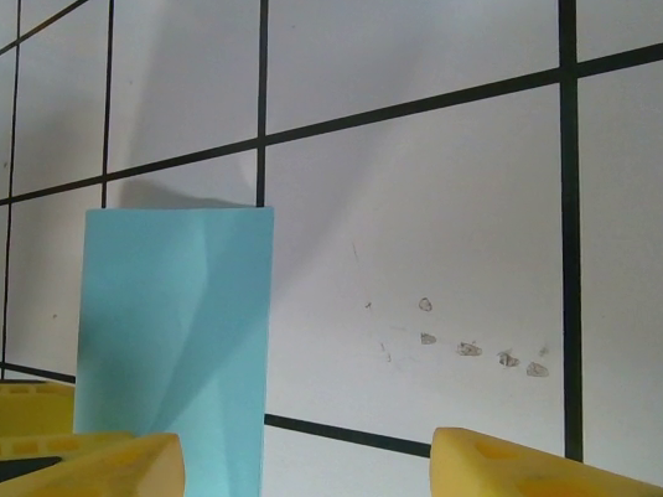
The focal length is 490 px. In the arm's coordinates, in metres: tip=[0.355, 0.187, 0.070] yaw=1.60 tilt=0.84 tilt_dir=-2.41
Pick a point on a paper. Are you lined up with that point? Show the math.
Paper: pixel (176, 334)
Where the gripper would land if it went straight down: (422, 417)
Offset right in the picture ≈ -0.101 m
Offset up in the picture ≈ 0.026 m
Picture right, in the arm's axes = (cos(yaw), sin(yaw)) = (cos(1.60), sin(1.60)) = (-0.029, 1.000)
Picture up, in the arm's axes = (-sin(yaw), cos(yaw)) = (-1.000, -0.029)
Move = offset right × picture right + offset up × picture up = -0.101 × (-0.029, 1.000) + 0.026 × (-1.000, -0.029) = (-0.023, -0.102) m
Target = tip + move = (0.355, 0.187) + (-0.023, -0.102) = (0.332, 0.085) m
Length of the move = √((-0.023)² + (-0.102)²) = 0.105 m
Lined up (within 0.02 m)? 0.105 ≥ 0.02, so no
